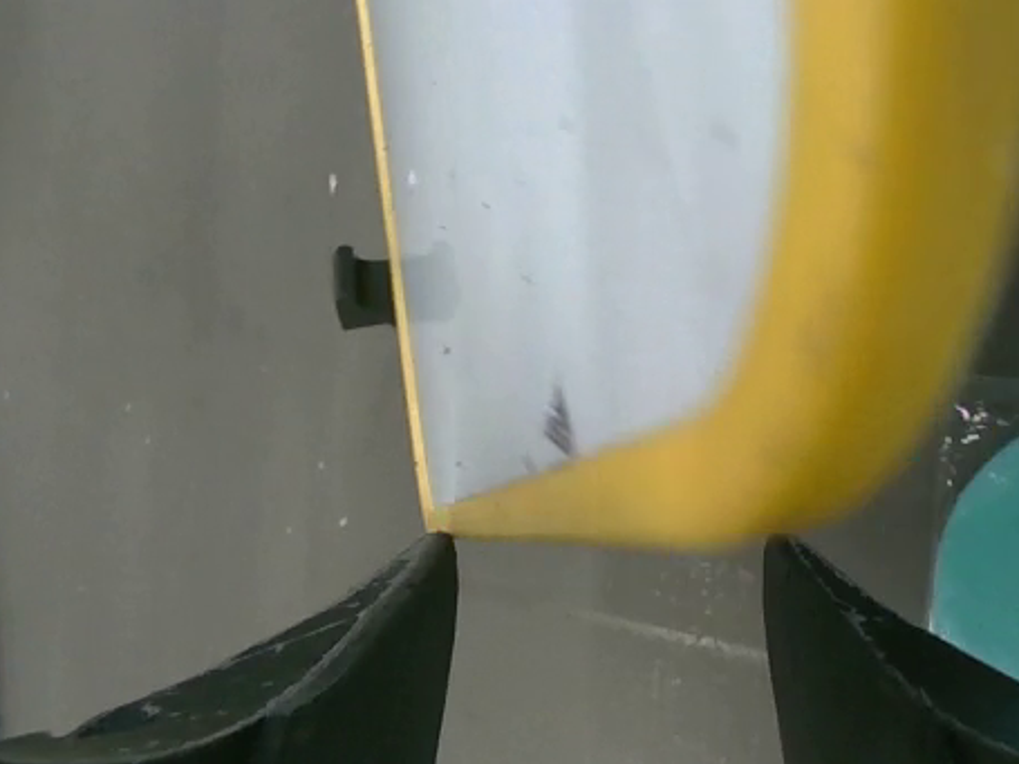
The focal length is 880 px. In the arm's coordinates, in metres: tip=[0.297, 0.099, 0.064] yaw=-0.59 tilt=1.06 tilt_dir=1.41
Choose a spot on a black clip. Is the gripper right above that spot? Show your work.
Black clip: pixel (359, 287)
Where the gripper would land: (754, 535)
Gap right in the image ≈ -0.096 m
Gap up in the image ≈ 0.059 m
Image right, in the arm's axes = (cos(yaw), sin(yaw)) = (cos(-0.59), sin(-0.59)) = (0.831, -0.556)
Image up, in the arm's axes = (-sin(yaw), cos(yaw)) = (0.556, 0.831)
Move = gap right × image right + gap up × image up = -0.096 × (0.831, -0.556) + 0.059 × (0.556, 0.831) = (-0.047, 0.102) m
New position = tip + move = (0.297, 0.099) + (-0.047, 0.102) = (0.250, 0.201) m
Length of the move = √((-0.047)² + 0.102²) = 0.112 m
Lined up (within 0.02 m)? 0.112 ≥ 0.02, so no
